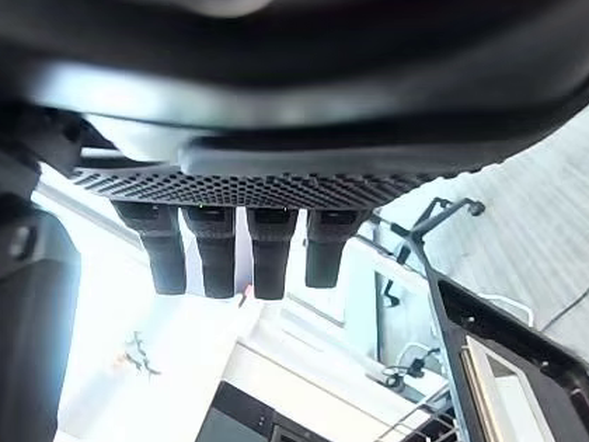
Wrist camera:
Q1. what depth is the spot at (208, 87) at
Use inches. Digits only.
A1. 2.0

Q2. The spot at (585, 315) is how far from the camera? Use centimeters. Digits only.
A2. 97.6

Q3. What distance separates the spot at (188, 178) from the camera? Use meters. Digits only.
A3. 0.077

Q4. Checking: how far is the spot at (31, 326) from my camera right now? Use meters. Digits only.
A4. 0.057

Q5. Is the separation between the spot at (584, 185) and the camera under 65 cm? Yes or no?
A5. no

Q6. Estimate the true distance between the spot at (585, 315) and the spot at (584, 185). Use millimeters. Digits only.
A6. 466

